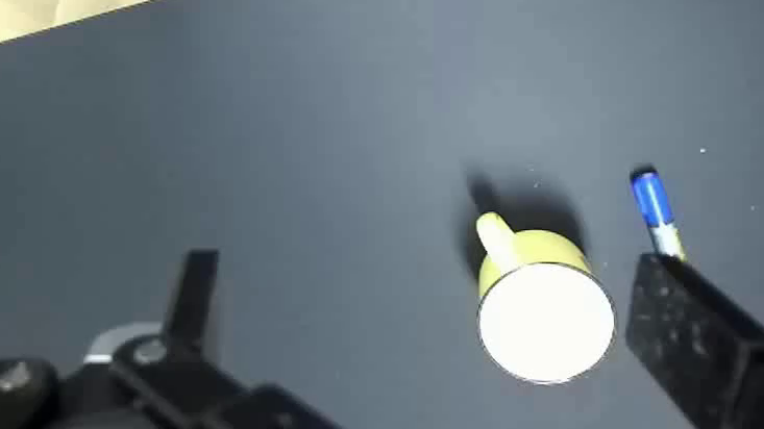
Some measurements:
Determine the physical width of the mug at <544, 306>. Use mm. Close to 87 mm.
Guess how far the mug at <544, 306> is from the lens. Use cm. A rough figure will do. It's roughly 54 cm from the lens.
